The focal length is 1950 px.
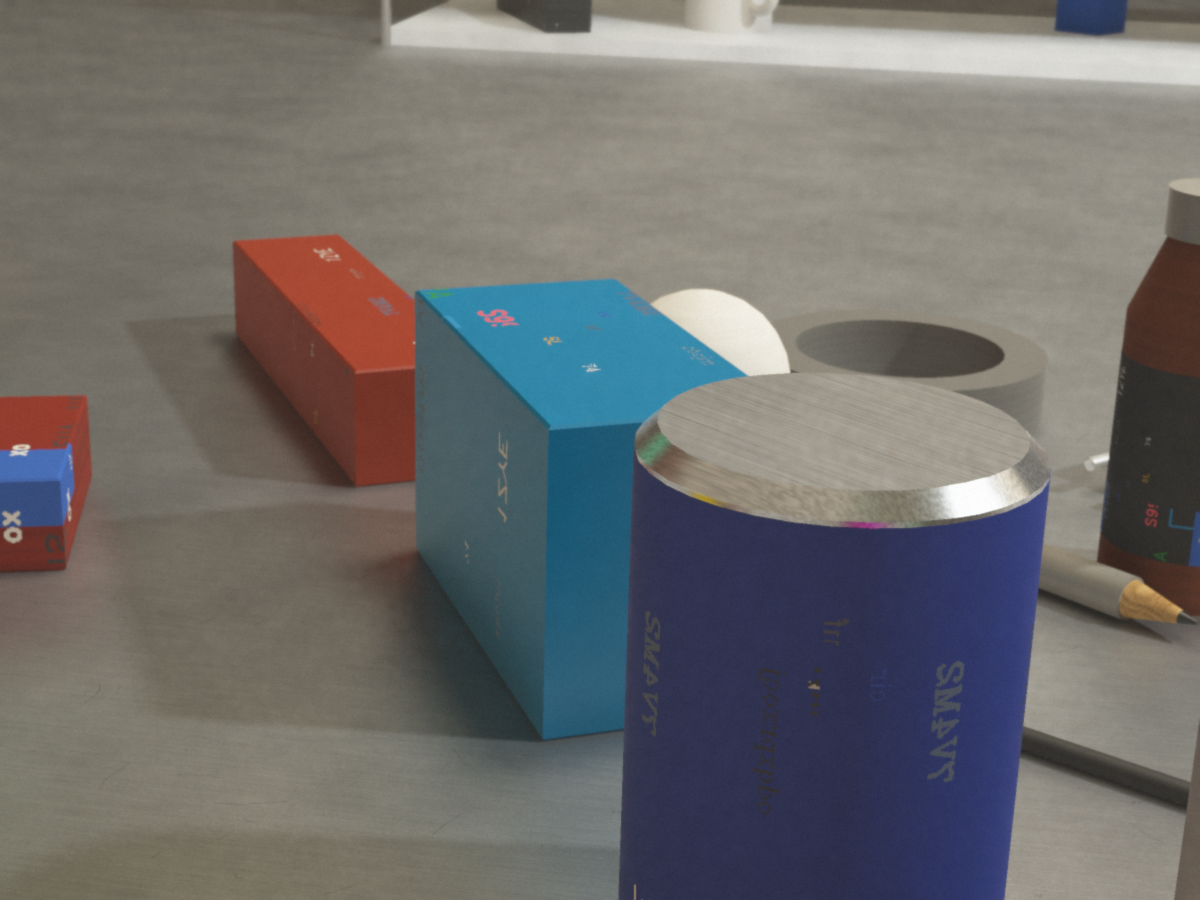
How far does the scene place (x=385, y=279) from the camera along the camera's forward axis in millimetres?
725

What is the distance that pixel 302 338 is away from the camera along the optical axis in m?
0.677

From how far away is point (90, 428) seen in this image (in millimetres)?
675

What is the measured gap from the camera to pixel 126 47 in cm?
157.9

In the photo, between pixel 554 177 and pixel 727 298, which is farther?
pixel 554 177

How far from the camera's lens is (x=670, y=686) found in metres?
0.340

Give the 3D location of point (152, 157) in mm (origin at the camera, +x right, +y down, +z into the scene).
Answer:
(-263, -172, 1142)

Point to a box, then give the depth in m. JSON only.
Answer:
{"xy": [334, 347], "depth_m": 0.638}

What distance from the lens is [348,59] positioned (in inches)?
60.93

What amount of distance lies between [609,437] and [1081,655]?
158mm

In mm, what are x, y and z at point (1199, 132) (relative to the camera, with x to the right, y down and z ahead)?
(408, -216, 1324)

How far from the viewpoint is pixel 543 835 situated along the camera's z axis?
1.393 ft

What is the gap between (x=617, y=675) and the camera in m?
0.466

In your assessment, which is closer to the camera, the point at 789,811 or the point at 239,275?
the point at 789,811

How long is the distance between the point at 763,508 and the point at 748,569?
0.011m

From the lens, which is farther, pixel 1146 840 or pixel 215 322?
pixel 215 322

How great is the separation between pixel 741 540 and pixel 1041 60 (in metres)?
1.315

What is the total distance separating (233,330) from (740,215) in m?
0.334
